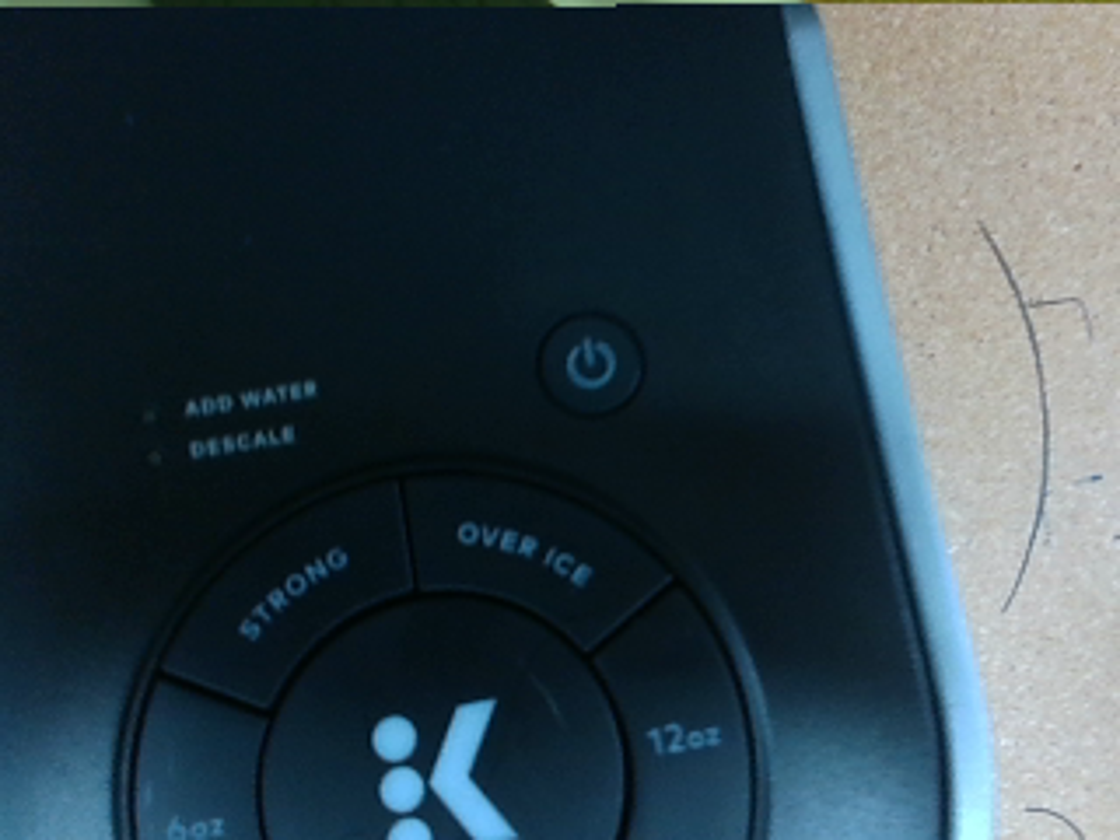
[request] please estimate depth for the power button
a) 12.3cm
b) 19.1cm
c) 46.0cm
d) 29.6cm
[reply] a
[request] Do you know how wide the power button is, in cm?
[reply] 1.2cm
